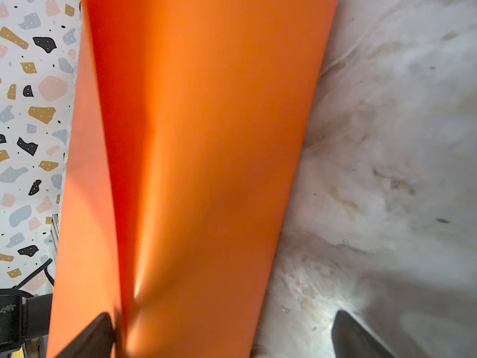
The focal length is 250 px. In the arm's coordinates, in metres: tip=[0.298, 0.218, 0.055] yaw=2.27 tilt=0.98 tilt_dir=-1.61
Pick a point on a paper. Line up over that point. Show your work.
Paper: at (200, 154)
Where the gripper would land: (291, 300)
Error right in the picture ≈ 0.005 m (measured in the arm's xy plane; from this camera angle, the point appears left of the landing spot)
Error up in the picture ≈ 0.059 m
Picture right, in the arm's axes = (cos(yaw), sin(yaw)) = (cos(2.27), sin(2.27)) = (-0.644, 0.765)
Picture up, in the arm's axes = (-sin(yaw), cos(yaw)) = (-0.765, -0.644)
Move = error right · picture right + error up · picture up = 0.005 · (-0.644, 0.765) + 0.059 · (-0.765, -0.644) = (-0.048, -0.034) m
Target = tip + move = (0.298, 0.218) + (-0.048, -0.034) = (0.250, 0.184) m
Distance to move = √((-0.048)² + (-0.034)²) = 0.059 m
Lined up before the move (within 0.02 m)? 0.059 ≥ 0.02, so no
